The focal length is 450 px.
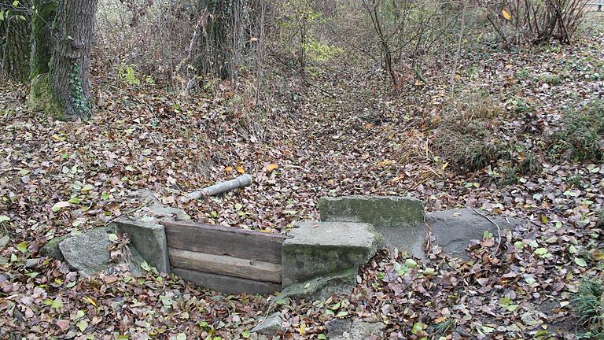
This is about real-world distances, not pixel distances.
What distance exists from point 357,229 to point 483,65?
782 centimetres

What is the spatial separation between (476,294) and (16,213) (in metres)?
4.78

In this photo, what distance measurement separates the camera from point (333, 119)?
1056 cm

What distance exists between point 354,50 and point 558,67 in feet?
20.7

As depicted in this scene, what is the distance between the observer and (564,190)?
5438mm

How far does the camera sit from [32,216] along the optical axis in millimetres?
4949

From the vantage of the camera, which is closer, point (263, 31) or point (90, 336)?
point (90, 336)

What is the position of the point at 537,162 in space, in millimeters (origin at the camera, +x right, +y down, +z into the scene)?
(3180, -101, 6129)

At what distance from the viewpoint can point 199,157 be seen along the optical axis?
7125mm

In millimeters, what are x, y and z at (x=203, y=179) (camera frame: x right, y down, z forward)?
(-1491, 137, 6859)

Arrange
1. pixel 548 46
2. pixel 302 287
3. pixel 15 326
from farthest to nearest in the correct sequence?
1. pixel 548 46
2. pixel 302 287
3. pixel 15 326

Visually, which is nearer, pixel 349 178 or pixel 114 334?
pixel 114 334

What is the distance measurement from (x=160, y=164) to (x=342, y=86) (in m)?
7.35

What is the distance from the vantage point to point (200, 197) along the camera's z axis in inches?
242

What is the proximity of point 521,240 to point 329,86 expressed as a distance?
28.9 ft

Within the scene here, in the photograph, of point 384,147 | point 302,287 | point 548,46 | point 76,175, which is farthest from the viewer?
point 548,46

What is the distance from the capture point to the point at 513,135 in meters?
6.89

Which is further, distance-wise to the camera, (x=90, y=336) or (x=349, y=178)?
(x=349, y=178)

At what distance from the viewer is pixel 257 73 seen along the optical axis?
9844 millimetres

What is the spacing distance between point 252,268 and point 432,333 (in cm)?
195

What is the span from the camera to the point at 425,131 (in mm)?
8312

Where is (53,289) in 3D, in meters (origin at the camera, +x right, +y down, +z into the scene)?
(-2.33, 1.12, 4.25)

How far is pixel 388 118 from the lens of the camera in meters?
9.63
